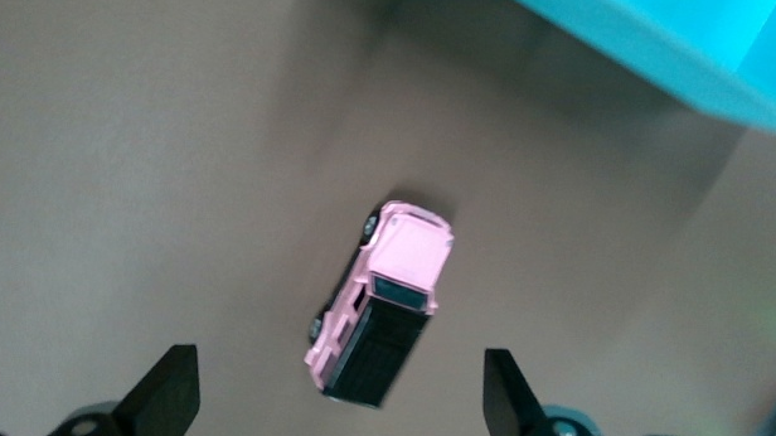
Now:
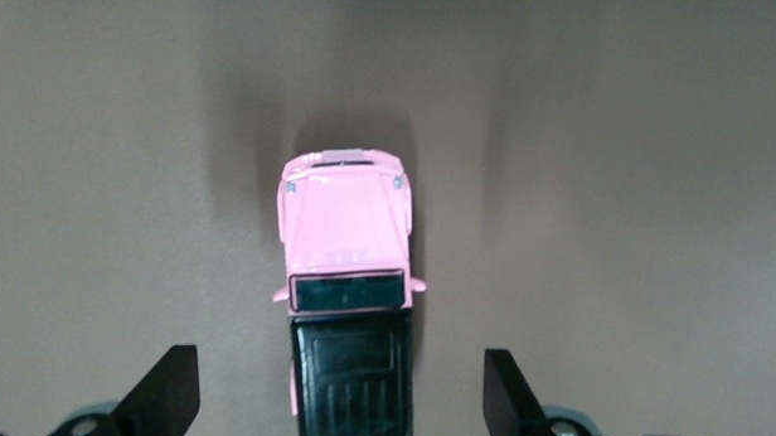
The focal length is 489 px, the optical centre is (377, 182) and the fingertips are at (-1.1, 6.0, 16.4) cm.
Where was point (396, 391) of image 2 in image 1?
[400, 357]
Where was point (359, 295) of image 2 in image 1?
[402, 297]
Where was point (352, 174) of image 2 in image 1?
[428, 229]
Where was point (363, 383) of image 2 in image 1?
[387, 347]
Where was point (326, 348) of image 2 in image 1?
[378, 319]
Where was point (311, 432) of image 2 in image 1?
[344, 365]
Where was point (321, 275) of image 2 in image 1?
[387, 277]
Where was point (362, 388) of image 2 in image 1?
[384, 350]
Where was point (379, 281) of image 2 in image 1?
[415, 293]
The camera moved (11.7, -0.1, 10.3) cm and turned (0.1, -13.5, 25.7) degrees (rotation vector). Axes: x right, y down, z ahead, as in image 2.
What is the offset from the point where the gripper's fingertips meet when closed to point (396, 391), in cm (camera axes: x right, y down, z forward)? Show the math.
Match in image 1: (400, 357)
Lens distortion: small
Without the rotation = (400, 357) rotated by (-0.1, 13.5, -25.7) degrees = (595, 313)
Parallax in x = 595 - 396 = 199 px
Pixels from centre = 595 - 377 = 218 px
Depth = (focal length * move right - pixels from centre * move ahead) / parallax = (489 * 11.7 - 218 * 10.3) / 199 = (5721.3 - 2245.4) / 199 = 3475.9 / 199 = 17.5 cm
Right of the camera = (x - centre x) * depth / focal length = (396 - 377) * 17.5 / 489 = 0.7 cm
Down from the camera = (y - centre y) * depth / focal length = (391 - 182) * 17.5 / 489 = 7.5 cm
From the fingertips = (right, down, depth) - fingertips = (0.7, 7.5, 17.5) - (-1.1, 6.0, 16.4) = (1.8, 1.5, 1.1) cm
Between the fingers? maybe
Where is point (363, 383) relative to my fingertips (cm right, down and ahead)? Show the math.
Match in image 1: (387, 347)
Lens distortion: small
Without the rotation = (387, 347) rotated by (-0.1, 13.5, -25.7) degrees = (577, 308)
Parallax in x = 577 - 363 = 214 px
Pixels from centre = 577 - 377 = 200 px
Depth = (focal length * move right - pixels from centre * move ahead) / parallax = (489 * 11.7 - 200 * 10.3) / 214 = (5721.3 - 2060) / 214 = 3661.3 / 214 = 17.1 cm
Right of the camera = (x - centre x) * depth / focal length = (363 - 377) * 17.1 / 489 = -0.5 cm
Down from the camera = (y - centre y) * depth / focal length = (383 - 182) * 17.1 / 489 = 7.0 cm
From the fingertips = (right, down, depth) - fingertips = (-0.5, 7.0, 17.1) - (-1.1, 6.0, 16.4) = (0.6, 1.0, 0.7) cm
Between the fingers? maybe
